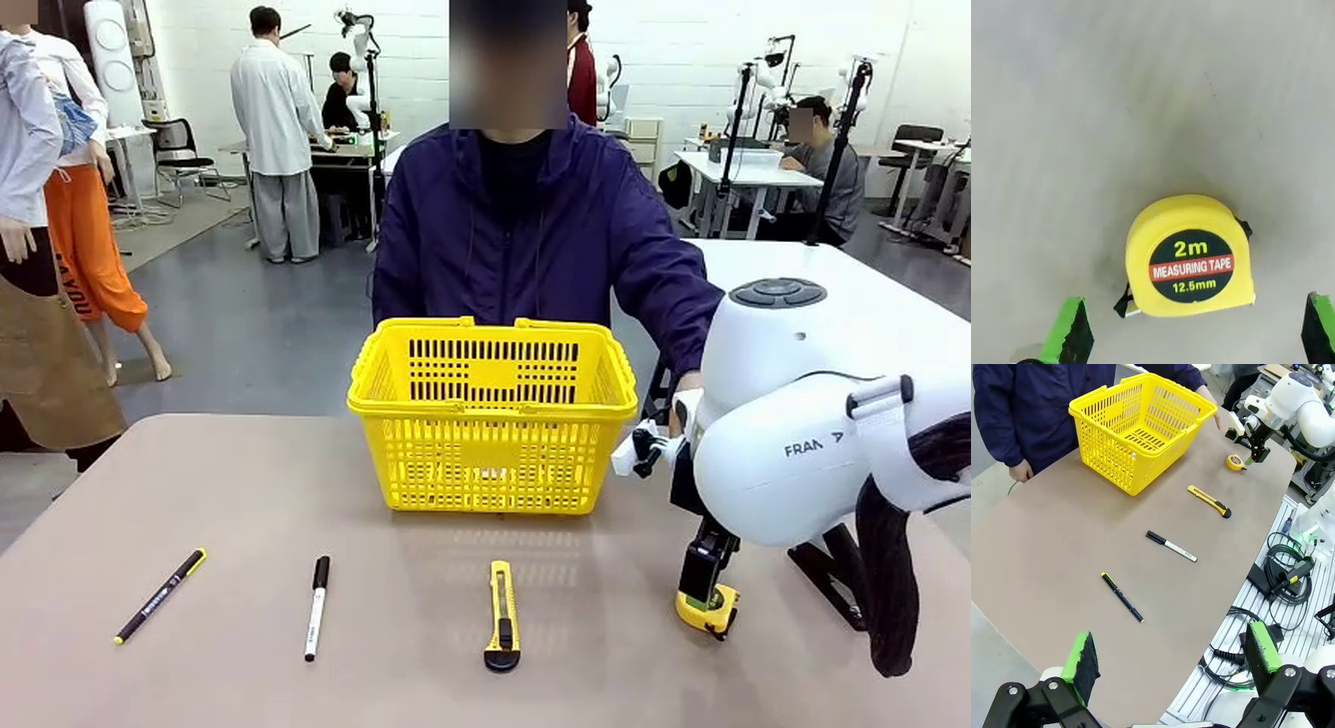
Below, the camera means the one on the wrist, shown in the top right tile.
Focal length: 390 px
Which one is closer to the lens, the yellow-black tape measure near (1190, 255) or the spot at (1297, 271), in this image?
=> the yellow-black tape measure near (1190, 255)
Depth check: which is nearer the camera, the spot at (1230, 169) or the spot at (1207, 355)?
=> the spot at (1230, 169)
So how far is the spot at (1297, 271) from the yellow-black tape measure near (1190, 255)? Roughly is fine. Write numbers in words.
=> seventy-three millimetres
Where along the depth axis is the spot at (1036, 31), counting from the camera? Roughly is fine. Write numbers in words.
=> one hundred sixty-two millimetres
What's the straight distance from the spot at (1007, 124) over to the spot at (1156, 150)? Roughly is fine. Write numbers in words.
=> seventy-one millimetres
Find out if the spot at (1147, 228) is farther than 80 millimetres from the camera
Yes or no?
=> yes
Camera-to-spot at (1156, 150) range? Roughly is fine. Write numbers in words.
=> one hundred eighty-one millimetres
